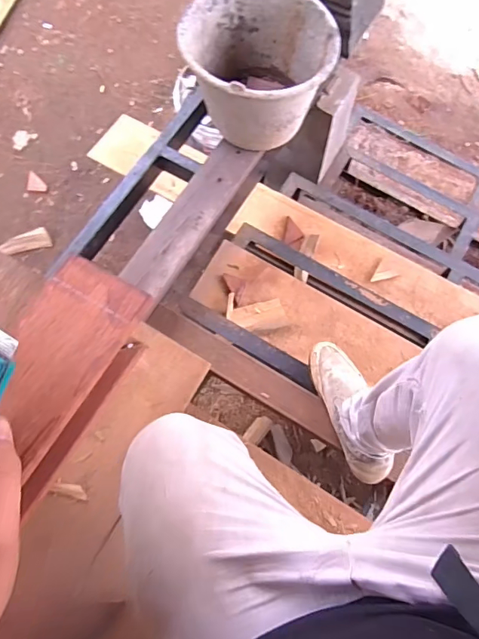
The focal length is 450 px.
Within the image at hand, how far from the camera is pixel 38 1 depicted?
184.4cm

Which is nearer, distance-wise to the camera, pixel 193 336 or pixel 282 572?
pixel 282 572

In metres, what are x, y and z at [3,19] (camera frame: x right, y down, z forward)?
(-0.908, -1.156, 1.817)

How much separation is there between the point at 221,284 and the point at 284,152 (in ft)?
1.786

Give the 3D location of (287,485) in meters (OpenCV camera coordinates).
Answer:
(0.090, 0.313, 0.850)

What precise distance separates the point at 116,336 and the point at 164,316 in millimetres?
680

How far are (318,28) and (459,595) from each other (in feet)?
2.952

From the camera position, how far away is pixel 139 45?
1806mm

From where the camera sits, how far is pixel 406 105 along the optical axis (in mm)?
1760

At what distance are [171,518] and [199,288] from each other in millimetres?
697

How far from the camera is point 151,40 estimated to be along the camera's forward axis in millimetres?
1803

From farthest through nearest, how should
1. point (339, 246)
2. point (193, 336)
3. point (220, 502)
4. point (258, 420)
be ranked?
point (258, 420), point (339, 246), point (193, 336), point (220, 502)

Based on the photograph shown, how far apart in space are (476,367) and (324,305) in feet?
2.301

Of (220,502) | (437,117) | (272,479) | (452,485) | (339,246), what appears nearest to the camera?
(452,485)

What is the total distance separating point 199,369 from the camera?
81.3 cm

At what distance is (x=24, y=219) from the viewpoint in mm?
1661

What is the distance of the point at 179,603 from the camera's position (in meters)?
0.429

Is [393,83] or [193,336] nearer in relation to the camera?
[193,336]

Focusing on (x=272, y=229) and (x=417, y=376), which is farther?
(x=272, y=229)

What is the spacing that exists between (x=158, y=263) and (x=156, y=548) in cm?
55.4

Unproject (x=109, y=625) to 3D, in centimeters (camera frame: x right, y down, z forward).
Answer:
(-20.4, 48.5, 73.3)

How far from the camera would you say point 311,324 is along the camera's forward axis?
1.105m

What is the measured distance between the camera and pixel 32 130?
1.761 m
